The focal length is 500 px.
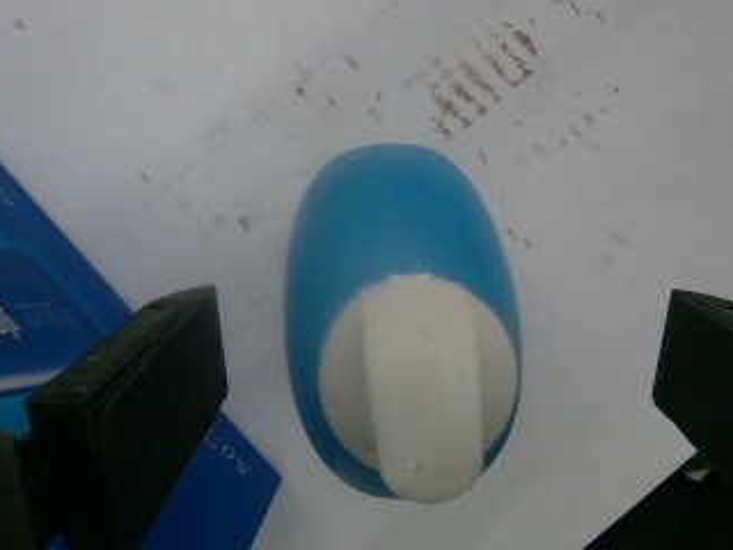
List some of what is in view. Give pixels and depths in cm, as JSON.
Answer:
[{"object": "white flip cap", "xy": [422, 397], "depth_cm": 7.1}, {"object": "bottle", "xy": [402, 230], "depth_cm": 9.7}]

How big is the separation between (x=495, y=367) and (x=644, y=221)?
238 mm

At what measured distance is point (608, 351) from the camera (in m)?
0.270

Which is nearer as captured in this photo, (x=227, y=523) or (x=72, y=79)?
(x=227, y=523)

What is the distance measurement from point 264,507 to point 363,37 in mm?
243

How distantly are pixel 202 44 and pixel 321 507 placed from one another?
0.257m

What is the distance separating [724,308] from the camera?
0.083m

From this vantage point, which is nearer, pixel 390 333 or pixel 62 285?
pixel 390 333

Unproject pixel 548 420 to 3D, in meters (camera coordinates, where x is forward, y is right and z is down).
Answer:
(0.271, 0.101, 0.081)

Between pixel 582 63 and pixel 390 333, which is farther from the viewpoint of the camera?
pixel 582 63

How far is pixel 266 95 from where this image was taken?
0.268 m

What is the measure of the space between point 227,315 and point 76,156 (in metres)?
0.115

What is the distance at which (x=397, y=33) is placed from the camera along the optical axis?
0.267m

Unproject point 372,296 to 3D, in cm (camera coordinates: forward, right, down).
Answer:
(8.3, 0.1, 0.4)

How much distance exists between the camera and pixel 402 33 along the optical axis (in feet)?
0.877

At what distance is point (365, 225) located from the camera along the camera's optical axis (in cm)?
9.9

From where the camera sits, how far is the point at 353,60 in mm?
268

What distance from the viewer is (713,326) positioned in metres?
0.080
